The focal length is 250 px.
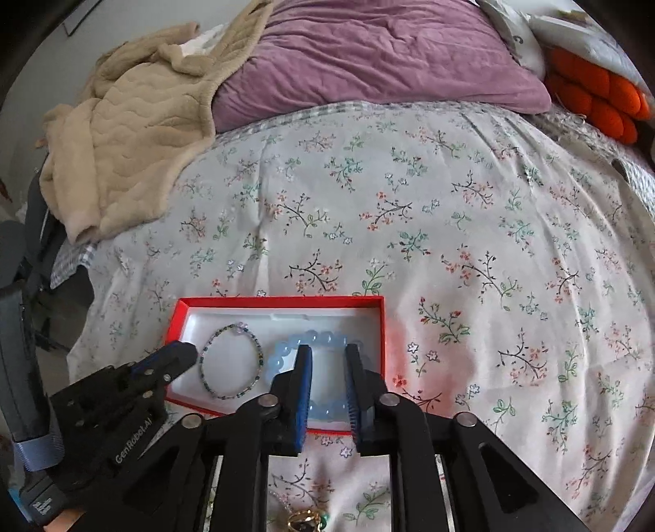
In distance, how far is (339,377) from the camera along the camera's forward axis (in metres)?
0.165

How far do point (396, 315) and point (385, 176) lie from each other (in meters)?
0.169

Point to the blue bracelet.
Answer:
(324,338)

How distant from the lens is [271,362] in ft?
0.577

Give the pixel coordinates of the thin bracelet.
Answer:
(258, 348)

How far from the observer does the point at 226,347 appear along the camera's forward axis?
0.192 m

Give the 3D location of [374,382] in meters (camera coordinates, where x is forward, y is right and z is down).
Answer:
(0.090, 0.017, 0.036)

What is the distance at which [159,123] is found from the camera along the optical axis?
362 mm

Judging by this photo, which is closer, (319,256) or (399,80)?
(319,256)

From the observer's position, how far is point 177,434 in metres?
0.056

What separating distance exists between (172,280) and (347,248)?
0.225 metres

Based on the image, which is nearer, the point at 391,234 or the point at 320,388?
the point at 320,388

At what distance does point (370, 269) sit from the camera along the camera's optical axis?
0.779 ft

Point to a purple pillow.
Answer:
(369, 61)

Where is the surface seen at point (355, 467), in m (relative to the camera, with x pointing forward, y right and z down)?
(0.155, 0.020, 0.136)

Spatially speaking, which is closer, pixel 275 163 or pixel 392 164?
pixel 392 164

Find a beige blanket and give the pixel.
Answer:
[123, 135]

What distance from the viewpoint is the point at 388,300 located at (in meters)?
0.221

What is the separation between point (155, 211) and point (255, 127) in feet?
0.776

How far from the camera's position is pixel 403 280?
0.225 metres

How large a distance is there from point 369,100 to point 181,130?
0.399 meters
